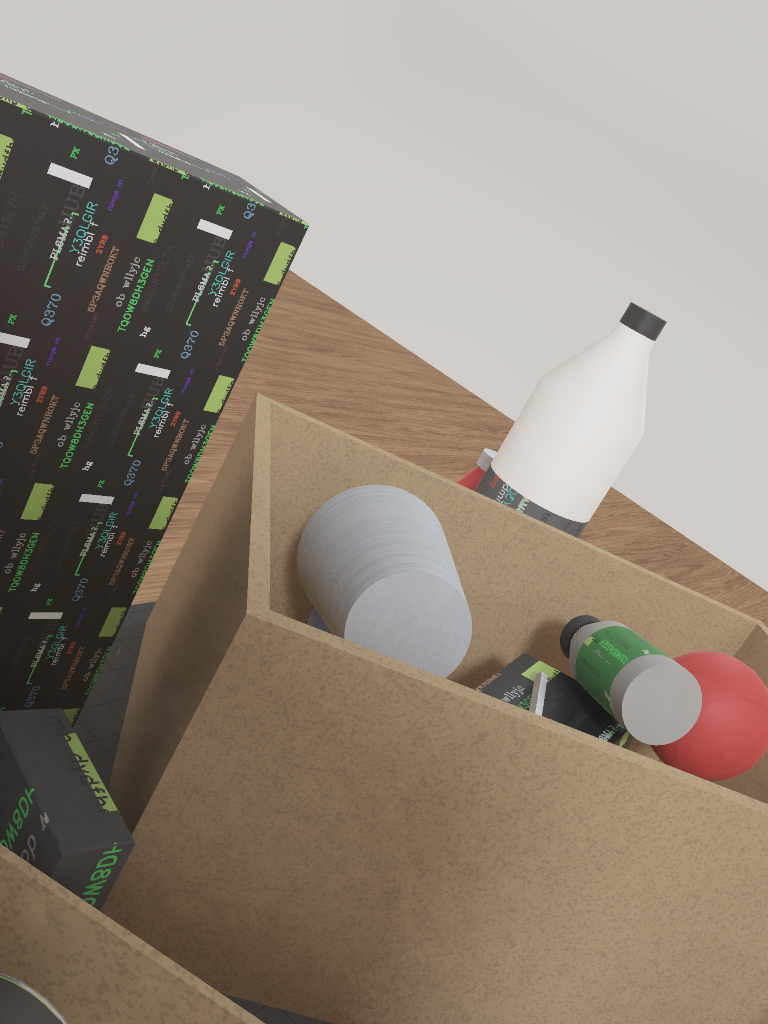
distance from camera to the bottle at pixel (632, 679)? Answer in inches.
19.0 in
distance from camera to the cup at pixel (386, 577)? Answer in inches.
17.4 in
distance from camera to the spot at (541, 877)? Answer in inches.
15.9 in
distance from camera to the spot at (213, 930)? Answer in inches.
15.6 in
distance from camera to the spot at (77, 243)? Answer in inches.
13.0 in
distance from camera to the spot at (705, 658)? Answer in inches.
21.1 in
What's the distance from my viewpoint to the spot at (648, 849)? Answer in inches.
15.9 in
